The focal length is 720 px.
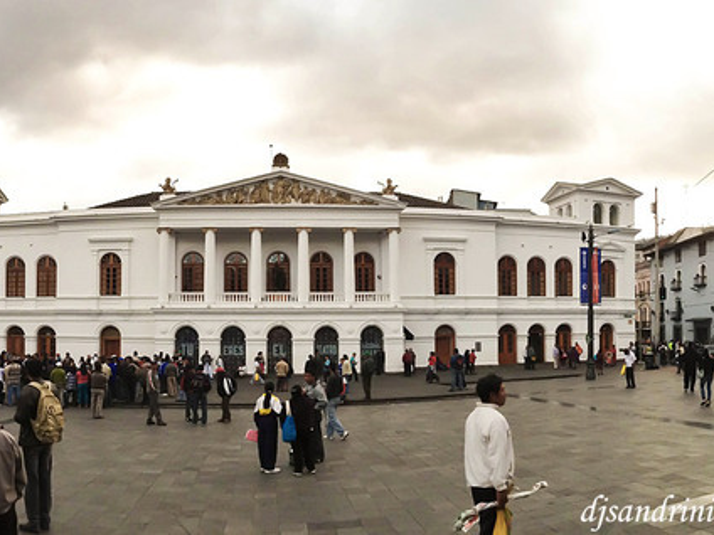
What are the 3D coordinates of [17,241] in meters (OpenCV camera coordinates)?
(-17.96, -1.39, 36.32)

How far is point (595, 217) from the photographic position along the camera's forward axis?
136 feet

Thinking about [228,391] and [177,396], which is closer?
[228,391]

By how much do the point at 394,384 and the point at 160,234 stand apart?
44.5 feet

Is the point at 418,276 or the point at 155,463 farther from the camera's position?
the point at 418,276

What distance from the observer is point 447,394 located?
2416cm

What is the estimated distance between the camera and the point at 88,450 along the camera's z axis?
12500 mm

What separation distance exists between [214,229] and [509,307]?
1594cm

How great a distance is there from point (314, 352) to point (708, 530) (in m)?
26.8

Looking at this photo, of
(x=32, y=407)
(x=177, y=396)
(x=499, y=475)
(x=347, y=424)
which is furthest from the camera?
(x=177, y=396)

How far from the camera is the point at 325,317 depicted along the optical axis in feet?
111

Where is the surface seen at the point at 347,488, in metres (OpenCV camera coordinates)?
(-0.14, 2.97, 9.69)

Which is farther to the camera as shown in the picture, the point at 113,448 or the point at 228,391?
the point at 228,391

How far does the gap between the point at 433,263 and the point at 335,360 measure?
7.52 m

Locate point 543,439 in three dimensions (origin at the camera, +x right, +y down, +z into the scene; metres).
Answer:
(3.41, 3.21, 13.83)

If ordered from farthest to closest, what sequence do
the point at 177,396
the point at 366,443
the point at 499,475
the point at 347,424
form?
the point at 177,396
the point at 347,424
the point at 366,443
the point at 499,475

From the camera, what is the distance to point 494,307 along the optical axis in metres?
38.1

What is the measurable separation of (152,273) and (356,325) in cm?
1050

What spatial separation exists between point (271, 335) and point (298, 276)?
3.09 meters

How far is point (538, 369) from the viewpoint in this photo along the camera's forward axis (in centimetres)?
3580

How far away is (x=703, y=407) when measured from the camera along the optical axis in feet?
60.1

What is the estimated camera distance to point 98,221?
35388mm

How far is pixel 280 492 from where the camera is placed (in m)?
9.48
